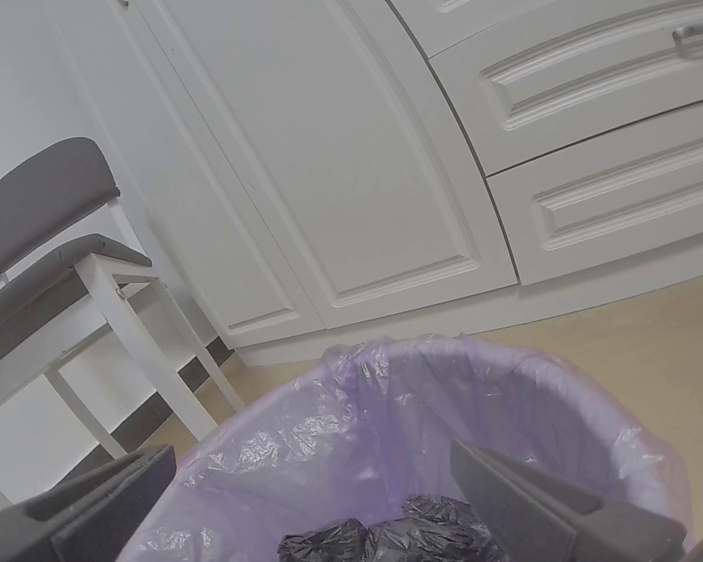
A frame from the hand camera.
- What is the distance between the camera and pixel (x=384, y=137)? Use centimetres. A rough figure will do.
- 44 centimeters
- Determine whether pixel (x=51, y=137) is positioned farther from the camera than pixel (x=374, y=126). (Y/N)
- Y
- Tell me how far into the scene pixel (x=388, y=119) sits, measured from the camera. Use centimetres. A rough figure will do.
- 43 centimeters
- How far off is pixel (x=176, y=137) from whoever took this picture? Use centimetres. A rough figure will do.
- 57 centimeters
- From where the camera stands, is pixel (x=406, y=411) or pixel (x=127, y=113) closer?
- Pixel (x=406, y=411)
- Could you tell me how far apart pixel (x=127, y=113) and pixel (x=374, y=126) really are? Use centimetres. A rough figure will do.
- 65 centimeters
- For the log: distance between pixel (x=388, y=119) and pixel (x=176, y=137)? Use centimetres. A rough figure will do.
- 47 centimeters
